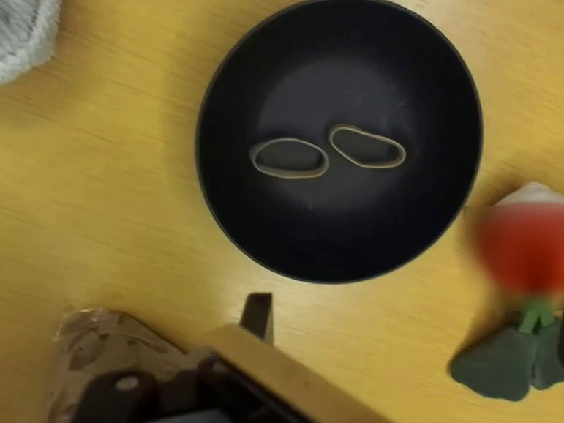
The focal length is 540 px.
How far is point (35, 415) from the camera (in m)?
0.425
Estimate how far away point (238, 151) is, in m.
0.347
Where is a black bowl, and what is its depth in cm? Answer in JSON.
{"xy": [345, 226], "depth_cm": 38.2}
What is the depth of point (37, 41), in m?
0.296
